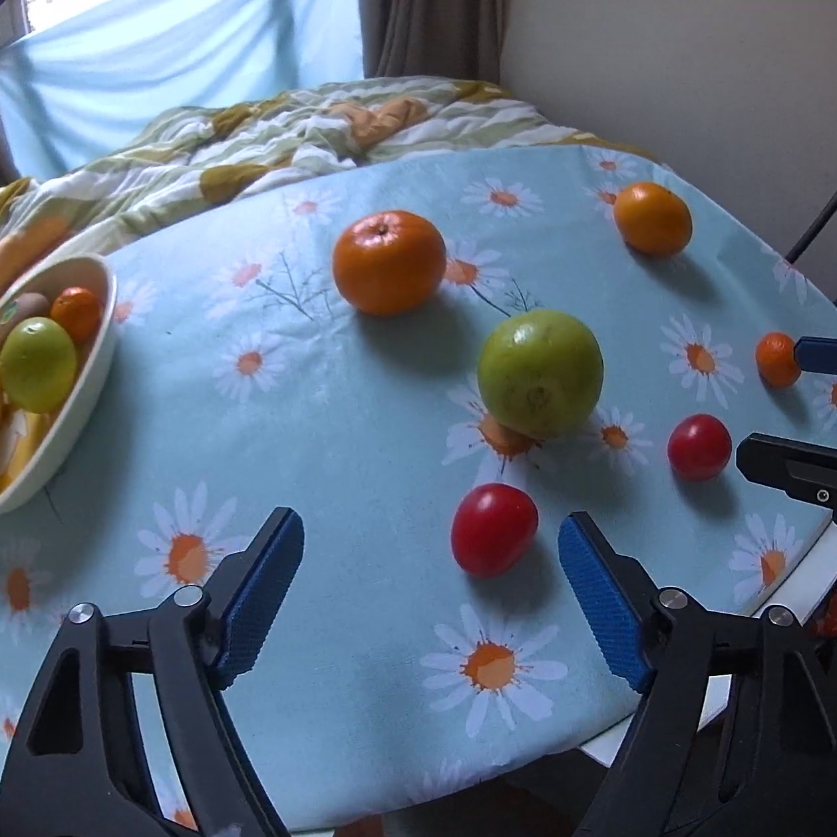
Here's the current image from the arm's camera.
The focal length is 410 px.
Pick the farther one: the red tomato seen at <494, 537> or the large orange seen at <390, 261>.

large orange

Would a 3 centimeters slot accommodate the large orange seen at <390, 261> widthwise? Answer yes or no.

no

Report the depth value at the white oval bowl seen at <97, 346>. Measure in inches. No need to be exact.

6

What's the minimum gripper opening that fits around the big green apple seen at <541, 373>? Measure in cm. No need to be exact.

5

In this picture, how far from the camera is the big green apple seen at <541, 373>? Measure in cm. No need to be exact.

15

